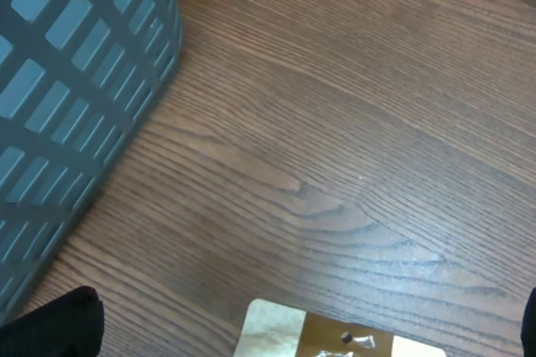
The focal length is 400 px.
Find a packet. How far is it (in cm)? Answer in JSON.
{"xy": [303, 351], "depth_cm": 29.0}
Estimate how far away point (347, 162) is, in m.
0.335
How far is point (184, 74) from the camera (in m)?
0.343
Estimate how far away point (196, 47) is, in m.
0.349
